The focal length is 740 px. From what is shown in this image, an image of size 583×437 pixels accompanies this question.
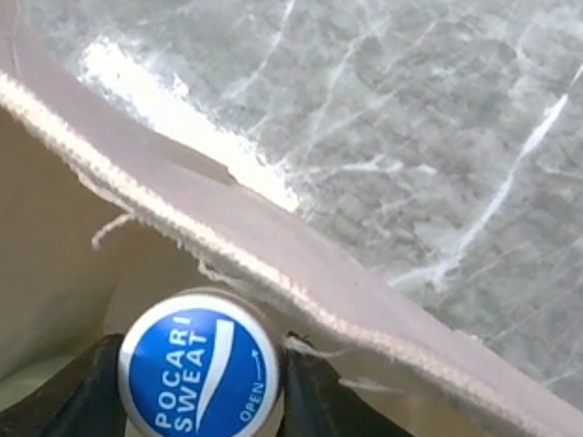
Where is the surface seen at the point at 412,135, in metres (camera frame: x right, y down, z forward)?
(0.054, -0.037, 0.340)

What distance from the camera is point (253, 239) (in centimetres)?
8.7

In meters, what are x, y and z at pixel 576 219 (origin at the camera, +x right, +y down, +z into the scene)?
(0.126, 0.001, 0.337)

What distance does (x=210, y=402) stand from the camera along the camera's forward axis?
0.421 ft

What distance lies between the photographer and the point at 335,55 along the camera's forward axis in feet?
1.124

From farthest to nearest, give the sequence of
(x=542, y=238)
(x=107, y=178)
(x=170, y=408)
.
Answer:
(x=542, y=238), (x=170, y=408), (x=107, y=178)

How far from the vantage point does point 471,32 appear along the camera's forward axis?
34.2 cm

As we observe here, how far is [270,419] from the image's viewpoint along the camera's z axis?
0.427ft

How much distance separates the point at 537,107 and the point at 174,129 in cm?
16.4

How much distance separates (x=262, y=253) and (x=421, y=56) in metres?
0.275

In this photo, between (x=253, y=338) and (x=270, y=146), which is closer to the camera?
(x=253, y=338)

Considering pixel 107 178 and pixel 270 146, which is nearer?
pixel 107 178

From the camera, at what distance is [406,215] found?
1.108 ft

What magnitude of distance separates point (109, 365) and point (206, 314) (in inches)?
0.75

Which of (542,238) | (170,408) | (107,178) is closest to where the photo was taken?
(107,178)

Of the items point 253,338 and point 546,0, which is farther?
point 546,0

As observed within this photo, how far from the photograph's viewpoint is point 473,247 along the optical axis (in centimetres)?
33.7

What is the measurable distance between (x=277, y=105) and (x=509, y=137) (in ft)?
0.343

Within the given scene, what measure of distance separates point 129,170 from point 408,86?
0.271 m

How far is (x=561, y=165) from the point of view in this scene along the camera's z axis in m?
0.338

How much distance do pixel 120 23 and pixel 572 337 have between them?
25.1 cm

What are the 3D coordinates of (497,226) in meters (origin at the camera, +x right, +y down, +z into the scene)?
(0.092, 0.004, 0.337)

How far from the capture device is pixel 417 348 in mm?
81
